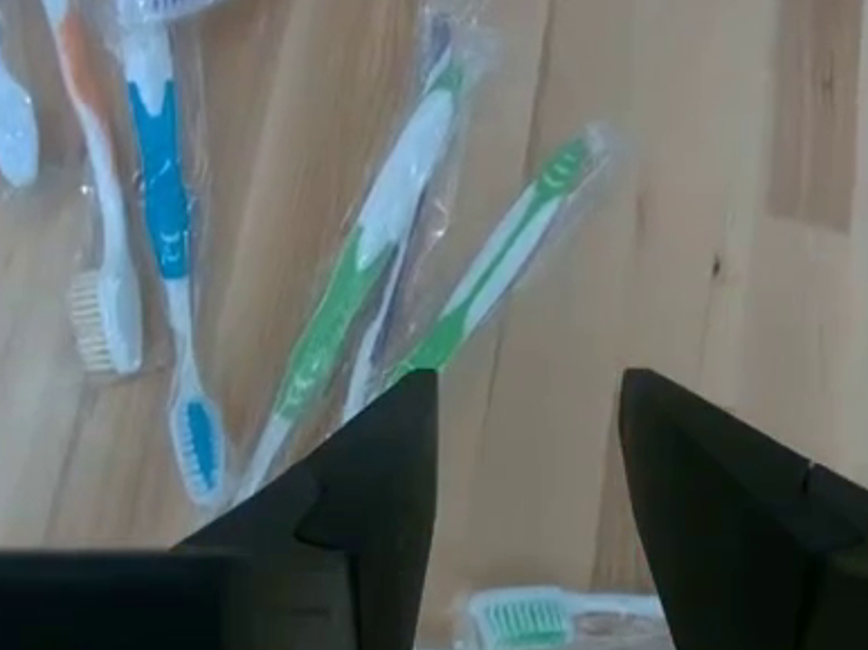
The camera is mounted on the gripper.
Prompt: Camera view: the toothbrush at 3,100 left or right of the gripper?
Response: left

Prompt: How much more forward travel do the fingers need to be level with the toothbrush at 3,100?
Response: 11.5 cm

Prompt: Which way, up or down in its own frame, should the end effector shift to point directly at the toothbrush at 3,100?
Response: up

